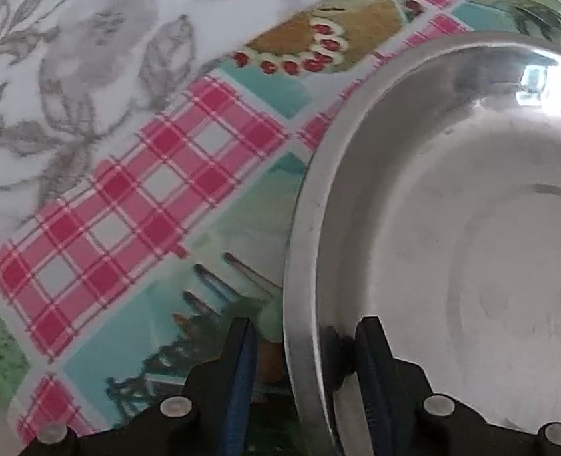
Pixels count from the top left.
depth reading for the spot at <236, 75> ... 6.6 in.
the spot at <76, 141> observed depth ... 6.0 in.
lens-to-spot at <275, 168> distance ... 6.0 in.
